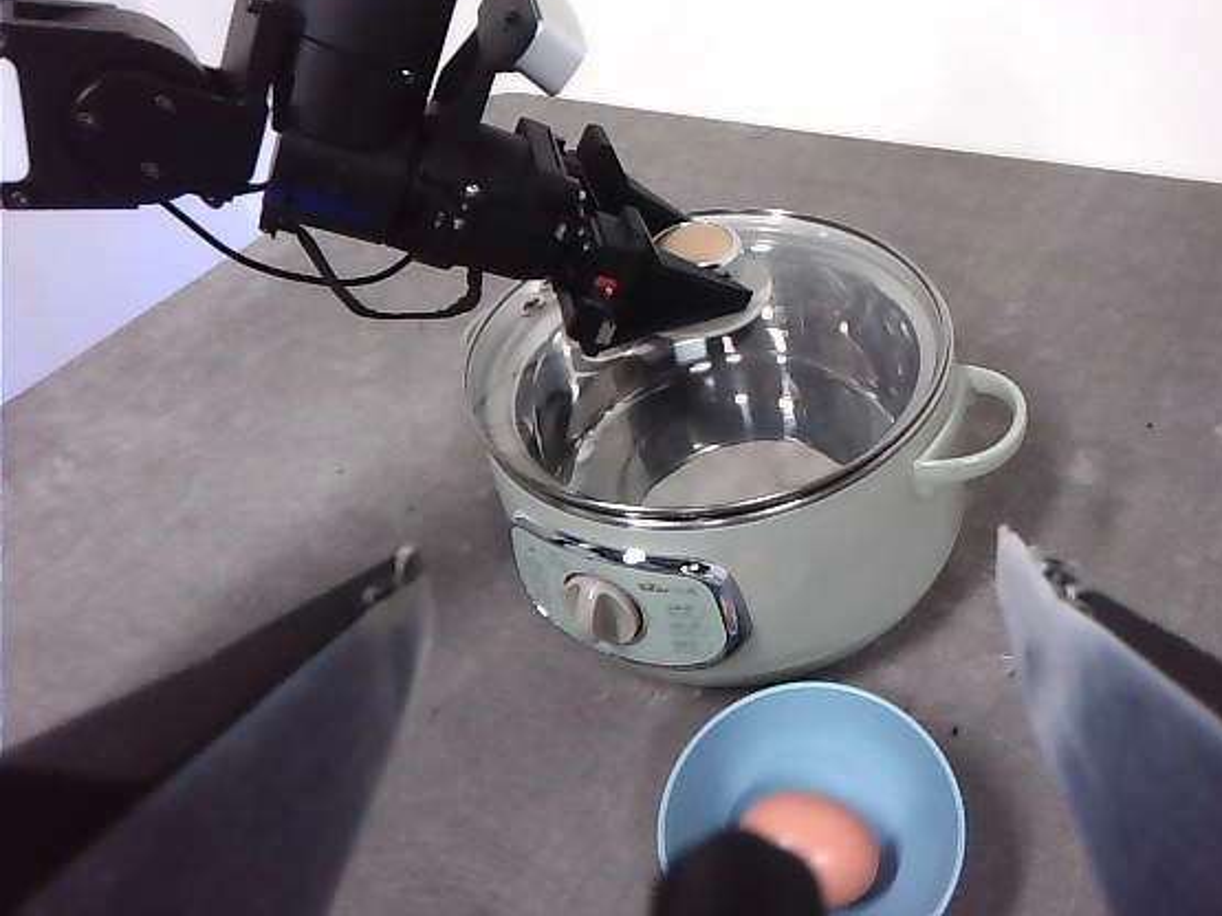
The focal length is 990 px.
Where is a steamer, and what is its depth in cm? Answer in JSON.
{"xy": [815, 544], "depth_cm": 41.4}
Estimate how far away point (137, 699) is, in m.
0.088
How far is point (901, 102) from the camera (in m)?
0.867
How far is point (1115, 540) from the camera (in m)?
0.528
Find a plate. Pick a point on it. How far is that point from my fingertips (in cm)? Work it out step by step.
Where the fingertips would meet: pixel (721, 576), depth ≈ 13.4 cm
Plate: pixel (727, 776), depth ≈ 43.0 cm
Forward = object depth - fingertip depth = 43.0 - 13.4 = 29.6 cm
Right of the fingertips ≈ 0.2 cm
Down from the fingertips ≈ 14.3 cm
Total distance = √(forward² + right² + down²) = √(29.6² + 0.2² + 14.3²) = 32.9 cm
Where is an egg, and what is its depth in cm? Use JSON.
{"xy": [811, 844], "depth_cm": 39.6}
